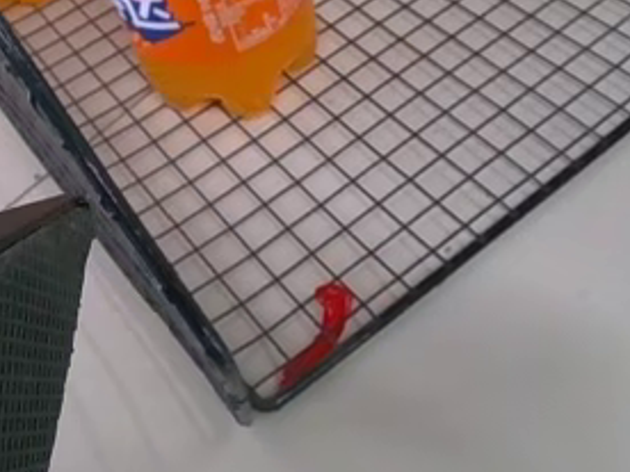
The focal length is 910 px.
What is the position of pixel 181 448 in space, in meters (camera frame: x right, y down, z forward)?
(-0.035, 0.055, 0.240)

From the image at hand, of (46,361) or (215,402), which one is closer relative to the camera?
(46,361)

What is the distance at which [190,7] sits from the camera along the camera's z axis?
26.5 centimetres

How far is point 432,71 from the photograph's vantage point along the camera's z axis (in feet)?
0.983

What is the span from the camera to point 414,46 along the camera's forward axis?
0.308 meters

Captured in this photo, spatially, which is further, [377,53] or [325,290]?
[377,53]

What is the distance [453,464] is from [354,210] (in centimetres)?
8.3

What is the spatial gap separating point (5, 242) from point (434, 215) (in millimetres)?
193

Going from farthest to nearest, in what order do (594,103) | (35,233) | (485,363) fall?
(594,103)
(485,363)
(35,233)

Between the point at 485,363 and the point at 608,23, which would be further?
the point at 608,23

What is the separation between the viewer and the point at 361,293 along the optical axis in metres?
0.256

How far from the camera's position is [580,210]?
0.842 feet

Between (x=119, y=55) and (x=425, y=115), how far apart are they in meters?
0.124

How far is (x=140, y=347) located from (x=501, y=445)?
10.3 cm

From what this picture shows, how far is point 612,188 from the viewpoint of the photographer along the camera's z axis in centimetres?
25.9

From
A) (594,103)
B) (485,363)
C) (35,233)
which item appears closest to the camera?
(35,233)

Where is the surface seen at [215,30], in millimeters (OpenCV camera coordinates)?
(-31, -64, 273)

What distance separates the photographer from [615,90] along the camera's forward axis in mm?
279

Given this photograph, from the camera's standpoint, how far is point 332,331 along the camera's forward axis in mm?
249

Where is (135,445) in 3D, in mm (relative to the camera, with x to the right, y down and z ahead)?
(-47, 55, 243)

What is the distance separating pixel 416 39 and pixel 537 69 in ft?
0.146

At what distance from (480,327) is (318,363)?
4.4 centimetres

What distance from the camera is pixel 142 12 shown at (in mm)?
268
